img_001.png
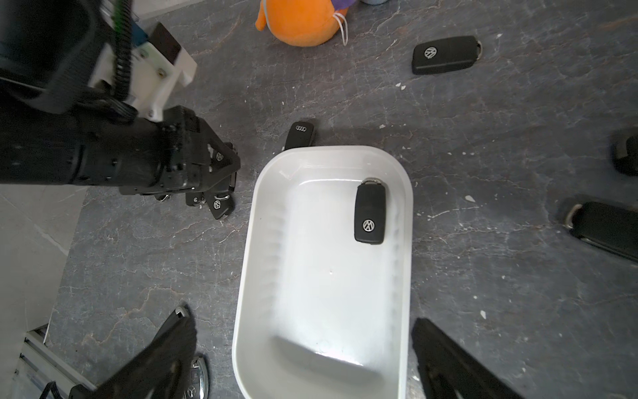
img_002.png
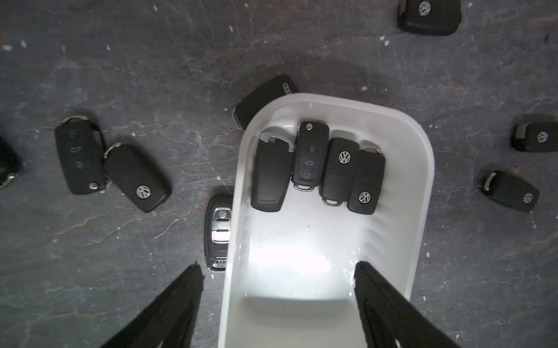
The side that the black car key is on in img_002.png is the left.
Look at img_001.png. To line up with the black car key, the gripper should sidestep right.
